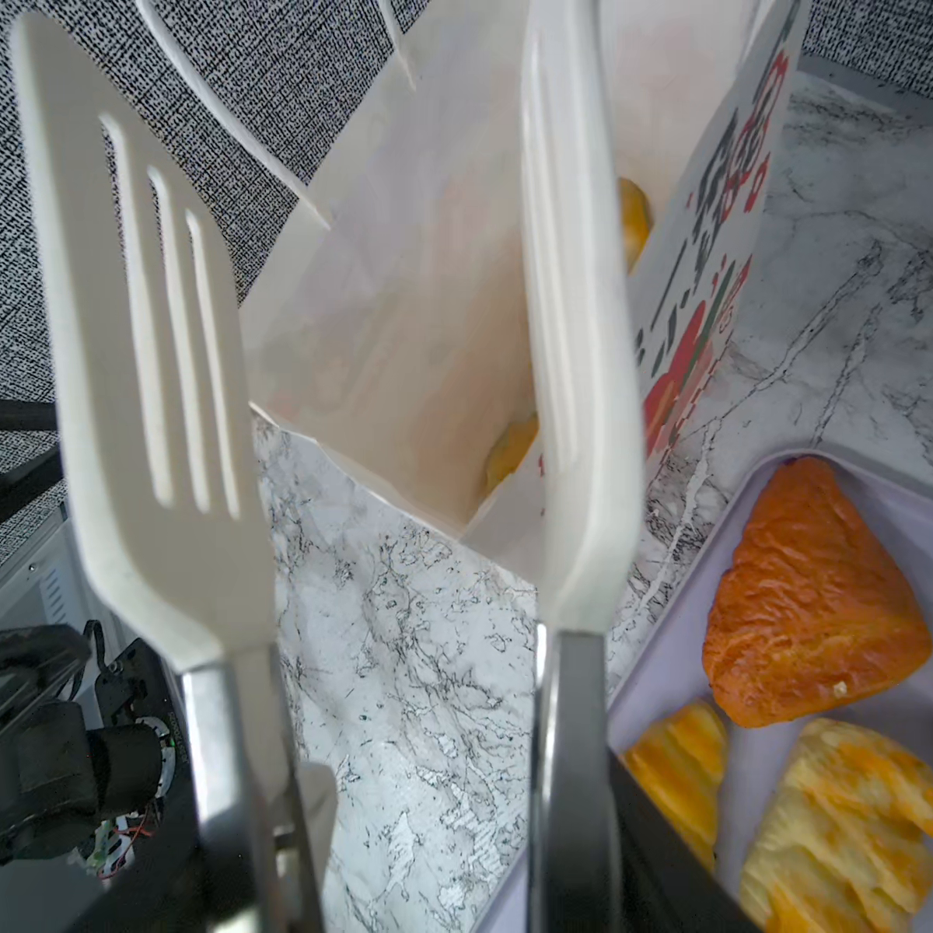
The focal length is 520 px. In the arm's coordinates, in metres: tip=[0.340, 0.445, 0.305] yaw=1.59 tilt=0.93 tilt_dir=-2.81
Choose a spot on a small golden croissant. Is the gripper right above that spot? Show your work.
Small golden croissant: at (842, 866)
Spot straight below the gripper: (581, 699)
Error right in the image ≈ 0.112 m
Error up in the image ≈ -0.063 m
Image right, in the arm's axes = (cos(yaw), sin(yaw)) = (cos(1.59), sin(1.59)) = (-0.019, 1.000)
Image up, in the arm's axes = (-sin(yaw), cos(yaw)) = (-1.000, -0.019)
Move = error right × image right + error up × image up = 0.112 × (-0.019, 1.000) + (-0.063) × (-1.000, -0.019) = (0.061, 0.113) m
Target = tip + move = (0.340, 0.445) + (0.061, 0.113) = (0.401, 0.558) m
Distance to move = √(0.061² + 0.113²) = 0.128 m
Lined up (within 0.02 m)? 0.128 ≥ 0.02, so no
